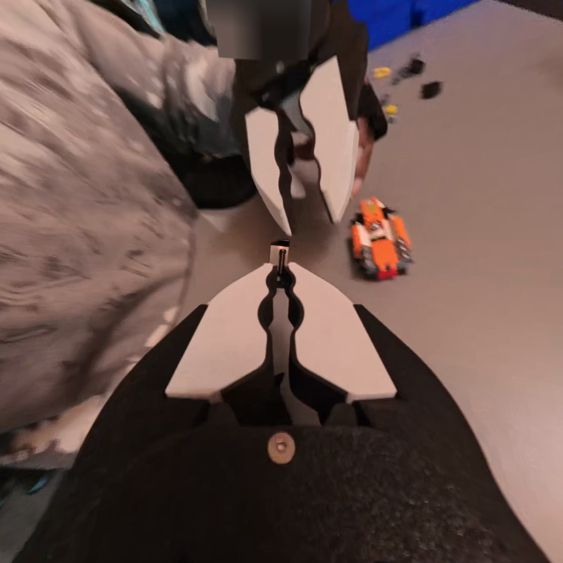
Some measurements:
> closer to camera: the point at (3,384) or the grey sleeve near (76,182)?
The point at (3,384).
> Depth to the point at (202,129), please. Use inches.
14.0 in.
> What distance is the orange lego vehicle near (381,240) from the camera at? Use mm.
208 mm.
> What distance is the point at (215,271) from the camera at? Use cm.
30.8 cm.
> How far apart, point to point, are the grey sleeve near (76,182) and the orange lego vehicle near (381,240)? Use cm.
29.1 cm.
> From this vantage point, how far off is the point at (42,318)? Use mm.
194 mm.
